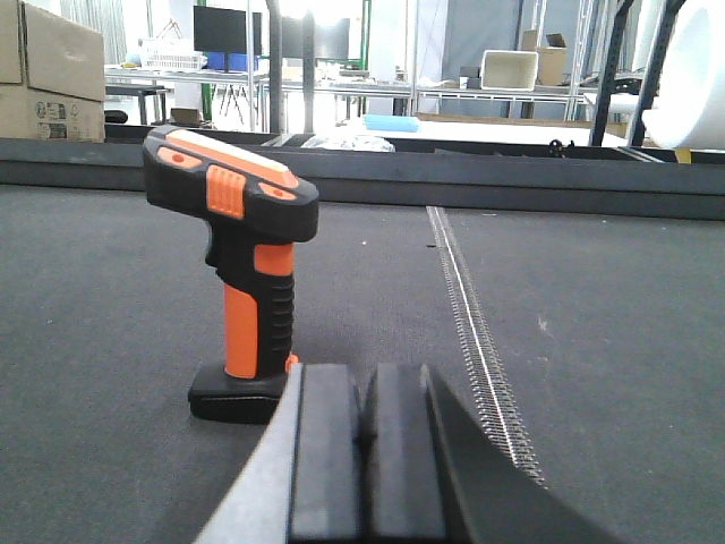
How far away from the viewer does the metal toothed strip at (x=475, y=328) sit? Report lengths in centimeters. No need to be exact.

52 cm.

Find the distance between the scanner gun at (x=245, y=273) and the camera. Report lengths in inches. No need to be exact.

14 in.

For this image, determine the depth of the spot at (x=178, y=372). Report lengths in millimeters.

429 mm.

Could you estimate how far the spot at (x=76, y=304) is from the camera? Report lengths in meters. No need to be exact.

0.53 m.

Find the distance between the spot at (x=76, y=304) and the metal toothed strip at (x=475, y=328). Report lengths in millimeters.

374 mm.

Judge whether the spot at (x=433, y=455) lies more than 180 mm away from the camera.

No.

